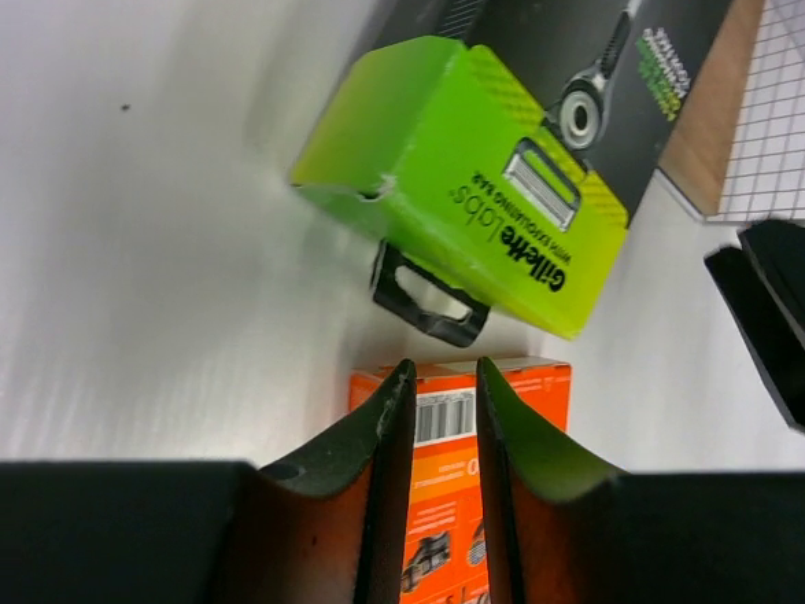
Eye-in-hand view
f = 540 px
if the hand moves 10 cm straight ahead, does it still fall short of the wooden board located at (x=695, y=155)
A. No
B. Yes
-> B. Yes
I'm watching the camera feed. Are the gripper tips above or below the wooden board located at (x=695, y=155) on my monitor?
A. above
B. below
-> B. below
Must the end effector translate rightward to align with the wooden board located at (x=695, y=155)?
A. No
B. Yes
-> B. Yes
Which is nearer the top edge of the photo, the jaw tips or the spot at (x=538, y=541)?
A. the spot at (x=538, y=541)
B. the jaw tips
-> B. the jaw tips
